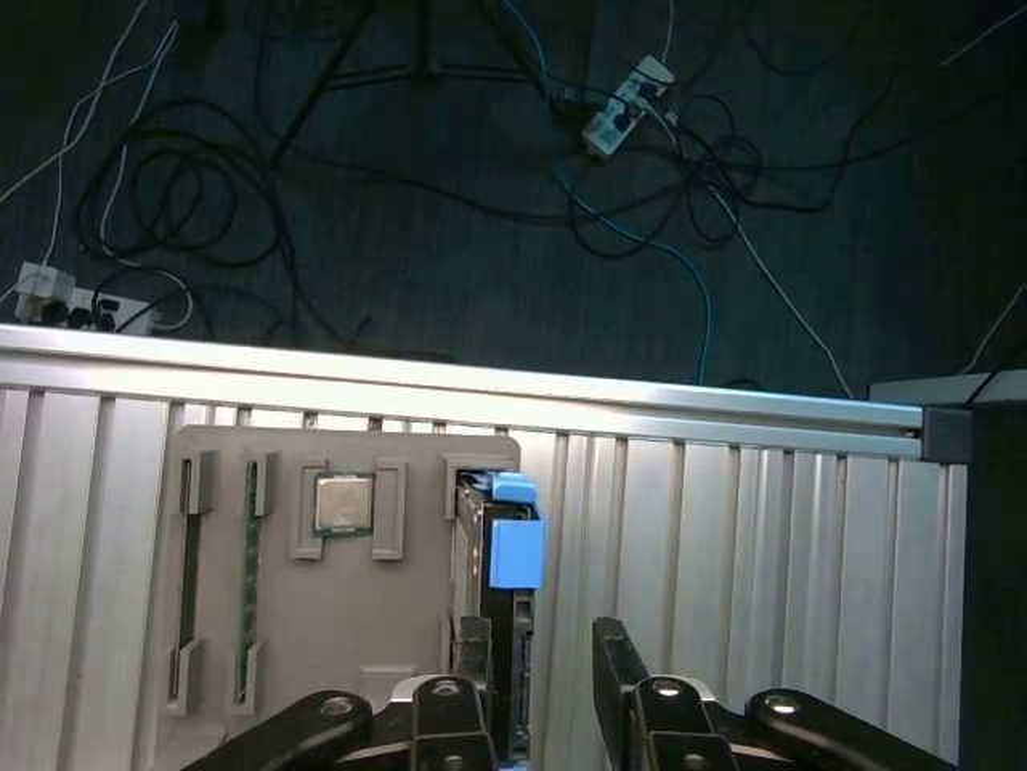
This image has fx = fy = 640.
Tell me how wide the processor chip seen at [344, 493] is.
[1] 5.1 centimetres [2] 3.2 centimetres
[2]
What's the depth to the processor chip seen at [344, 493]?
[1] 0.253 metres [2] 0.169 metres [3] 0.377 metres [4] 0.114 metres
[3]
